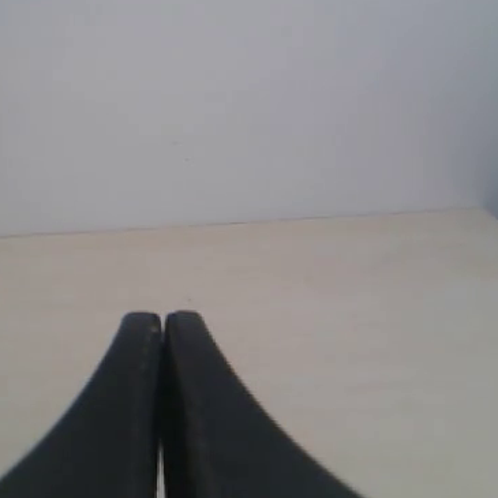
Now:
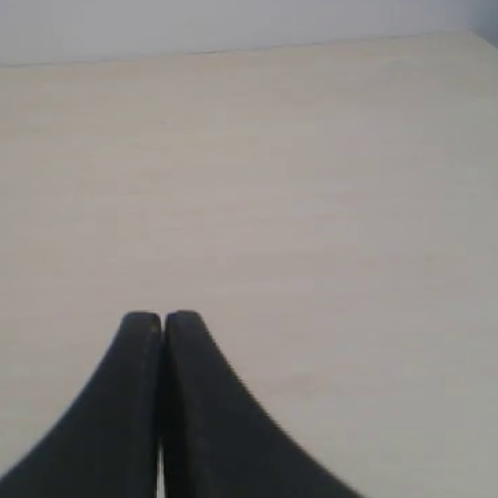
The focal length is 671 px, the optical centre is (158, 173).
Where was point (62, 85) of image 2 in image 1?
[90, 255]
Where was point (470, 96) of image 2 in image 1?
[475, 277]
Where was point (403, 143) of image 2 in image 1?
[412, 329]
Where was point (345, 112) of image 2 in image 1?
[357, 292]
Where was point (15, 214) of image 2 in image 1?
[44, 398]
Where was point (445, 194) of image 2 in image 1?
[454, 386]
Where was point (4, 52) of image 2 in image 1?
[38, 221]
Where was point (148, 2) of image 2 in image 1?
[171, 179]
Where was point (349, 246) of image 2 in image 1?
[363, 443]
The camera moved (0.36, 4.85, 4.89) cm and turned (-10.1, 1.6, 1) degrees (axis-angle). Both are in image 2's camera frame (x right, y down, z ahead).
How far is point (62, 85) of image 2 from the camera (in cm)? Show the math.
Match in image 1: (90, 255)
Lens distortion: small
With the camera's turn undone = (90, 255) rotated by (10.1, -1.6, -1) degrees = (72, 138)
Parallax in y = 138 − 85 = 53 px
Pixels from centre = 138 − 173 = -35 px
Depth = (focal length × move down − pixels from centre × move ahead) / parallax = (671 × 4.85 − (-35) × 4.89) / 53 = (3254.35 − (-171.15)) / 53 = 3425.5 / 53 = 64.6 cm
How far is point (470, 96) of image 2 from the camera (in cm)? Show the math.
Match in image 1: (475, 277)
Lens distortion: small
With the camera's turn undone = (475, 277) rotated by (10.1, -1.6, -1) degrees = (450, 152)
Parallax in y = 152 − 96 = 56 px
Pixels from centre = 152 − 173 = -21 px
Depth = (focal length × move down − pixels from centre × move ahead) / parallax = (671 × 4.85 − (-21) × 4.89) / 56 = (3254.35 − (-102.69)) / 56 = 3357.04 / 56 = 59.9 cm
